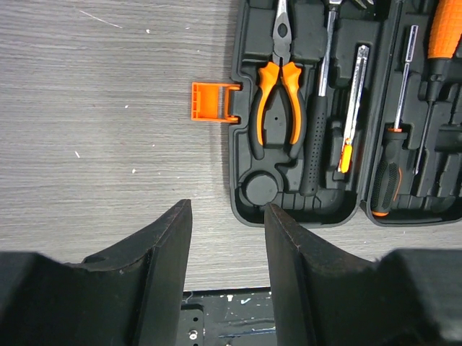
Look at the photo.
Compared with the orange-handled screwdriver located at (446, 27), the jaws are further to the left in the image.
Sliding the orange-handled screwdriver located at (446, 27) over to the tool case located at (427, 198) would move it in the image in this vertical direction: down.
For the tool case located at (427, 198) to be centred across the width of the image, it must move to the left.
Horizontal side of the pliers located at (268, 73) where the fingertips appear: left
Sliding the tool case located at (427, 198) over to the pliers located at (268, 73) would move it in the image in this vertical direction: up.
